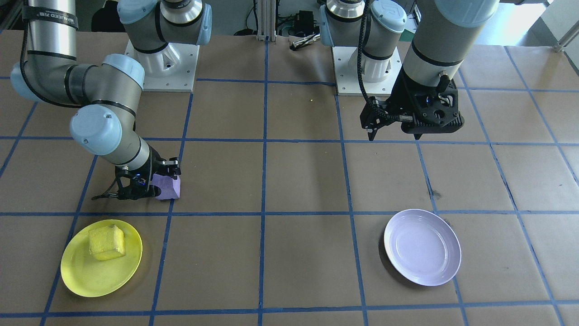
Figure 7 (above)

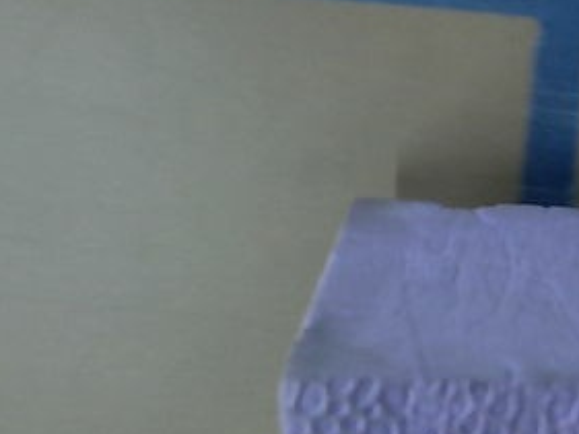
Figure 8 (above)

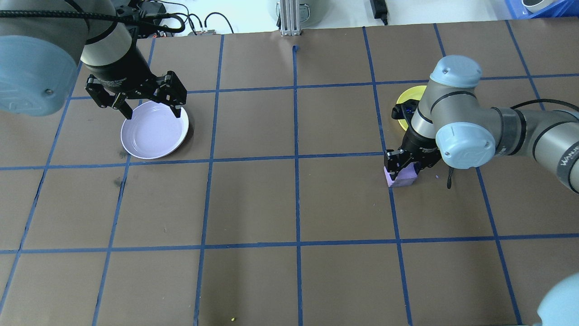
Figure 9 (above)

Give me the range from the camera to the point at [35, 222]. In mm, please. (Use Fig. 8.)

Along the camera's viewing axis, the point at [35, 222] is 205 millimeters out.

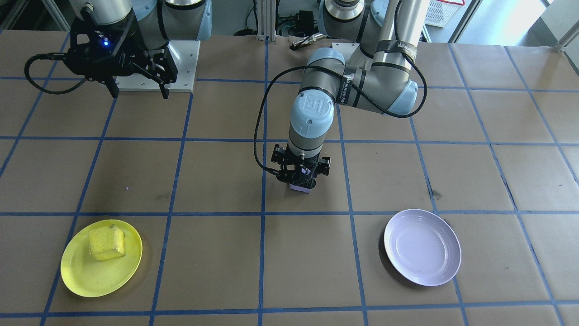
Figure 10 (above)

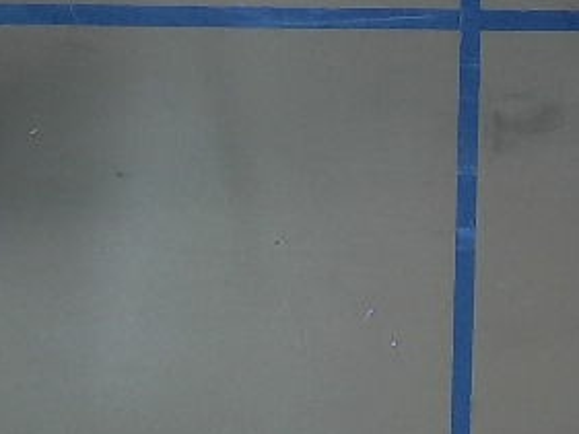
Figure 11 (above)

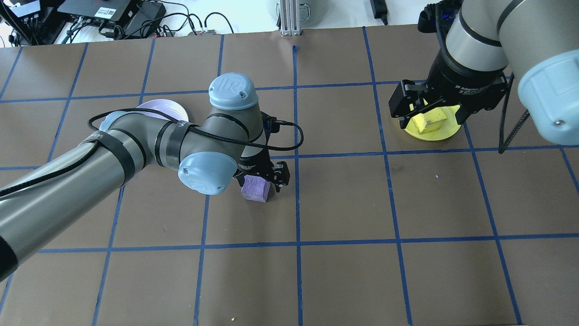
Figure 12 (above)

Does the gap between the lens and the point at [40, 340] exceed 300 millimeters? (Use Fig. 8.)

No

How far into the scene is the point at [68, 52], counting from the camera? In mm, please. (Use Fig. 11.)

The depth of the point at [68, 52] is 476 millimeters.

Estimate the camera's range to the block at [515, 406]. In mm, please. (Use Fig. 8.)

The camera is separated from the block at [515, 406] by 117 millimeters.

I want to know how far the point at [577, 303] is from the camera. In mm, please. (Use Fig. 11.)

The distance from the camera to the point at [577, 303] comes out to 466 millimeters.

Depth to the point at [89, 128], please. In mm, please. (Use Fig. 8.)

The point at [89, 128] has a depth from the camera of 194 millimeters.

